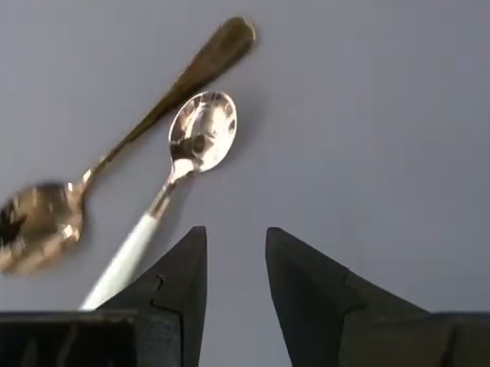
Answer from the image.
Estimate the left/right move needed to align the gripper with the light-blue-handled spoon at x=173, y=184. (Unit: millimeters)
left: 27

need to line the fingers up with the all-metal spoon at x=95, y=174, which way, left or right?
left

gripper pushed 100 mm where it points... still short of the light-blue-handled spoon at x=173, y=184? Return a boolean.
false

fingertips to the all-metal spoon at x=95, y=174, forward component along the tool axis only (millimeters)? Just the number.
67

